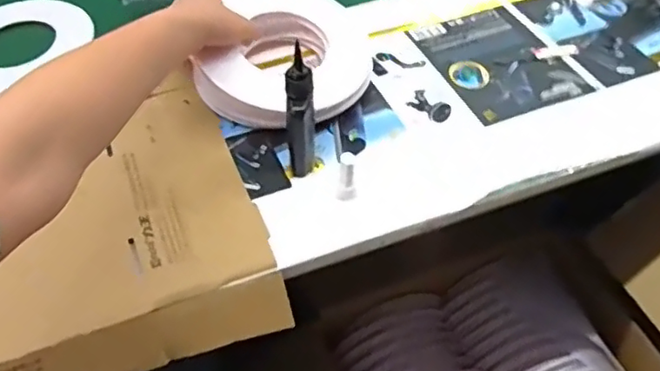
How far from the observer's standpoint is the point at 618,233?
0.84 metres

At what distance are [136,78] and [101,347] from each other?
0.741ft

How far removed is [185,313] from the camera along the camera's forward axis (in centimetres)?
51.4

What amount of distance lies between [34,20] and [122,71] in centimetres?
41.4

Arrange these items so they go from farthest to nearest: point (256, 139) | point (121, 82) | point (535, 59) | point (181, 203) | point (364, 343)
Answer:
point (364, 343)
point (535, 59)
point (256, 139)
point (181, 203)
point (121, 82)

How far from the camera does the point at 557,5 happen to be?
2.587 ft

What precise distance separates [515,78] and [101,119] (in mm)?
473

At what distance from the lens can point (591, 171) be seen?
25.10 inches

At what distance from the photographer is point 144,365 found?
51.4 cm

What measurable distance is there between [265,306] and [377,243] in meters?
0.12

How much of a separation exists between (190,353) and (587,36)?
589mm

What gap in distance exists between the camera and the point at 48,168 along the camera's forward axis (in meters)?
0.37

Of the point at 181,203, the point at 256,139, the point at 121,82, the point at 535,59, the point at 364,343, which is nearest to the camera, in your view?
the point at 121,82

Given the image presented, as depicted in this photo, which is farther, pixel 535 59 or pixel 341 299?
pixel 341 299

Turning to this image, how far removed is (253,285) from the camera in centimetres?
52.7

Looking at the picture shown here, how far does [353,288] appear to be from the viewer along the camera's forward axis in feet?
3.02

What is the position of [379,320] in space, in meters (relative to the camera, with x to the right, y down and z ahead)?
(0.069, 0.199, 0.927)

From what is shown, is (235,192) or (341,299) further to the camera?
(341,299)

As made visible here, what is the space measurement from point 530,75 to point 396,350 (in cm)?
42.6

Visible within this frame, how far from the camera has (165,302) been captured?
513 millimetres

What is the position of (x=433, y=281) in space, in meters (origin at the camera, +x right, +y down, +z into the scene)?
(0.153, 0.146, 0.956)

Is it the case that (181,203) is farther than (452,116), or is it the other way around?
(452,116)

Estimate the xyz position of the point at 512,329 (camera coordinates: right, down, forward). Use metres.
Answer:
(0.261, 0.209, 0.929)
